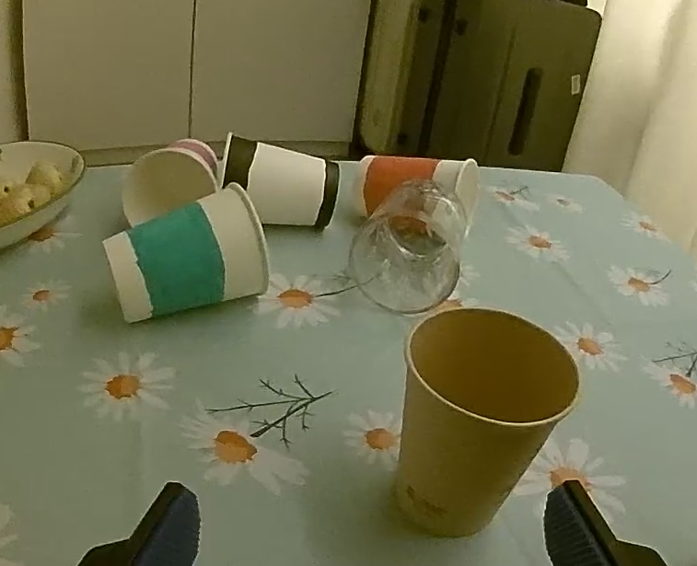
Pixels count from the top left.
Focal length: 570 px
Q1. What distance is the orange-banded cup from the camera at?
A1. 42.0 centimeters.

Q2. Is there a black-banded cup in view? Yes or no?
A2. Yes.

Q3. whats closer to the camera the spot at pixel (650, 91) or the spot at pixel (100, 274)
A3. The spot at pixel (100, 274).

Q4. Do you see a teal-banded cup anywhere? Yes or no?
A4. Yes.

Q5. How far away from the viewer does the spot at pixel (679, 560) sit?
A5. 22.7 centimeters.

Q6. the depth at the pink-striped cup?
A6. 40.3 centimeters.

